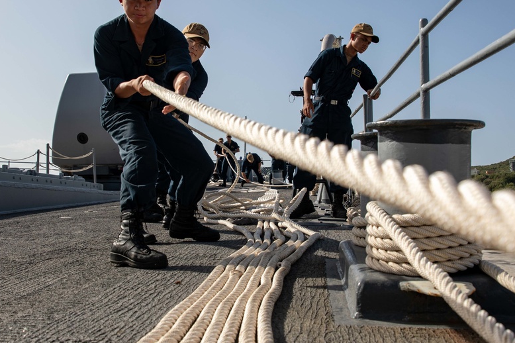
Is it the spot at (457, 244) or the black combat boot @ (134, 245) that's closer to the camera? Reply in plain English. The spot at (457, 244) sits closer.
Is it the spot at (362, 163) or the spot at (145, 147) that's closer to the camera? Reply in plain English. The spot at (362, 163) sits closer.
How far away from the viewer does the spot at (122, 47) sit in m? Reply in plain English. About 3.69 meters from the camera.
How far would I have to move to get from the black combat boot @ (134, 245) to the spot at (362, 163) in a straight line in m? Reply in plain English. About 1.85 meters, straight-line.
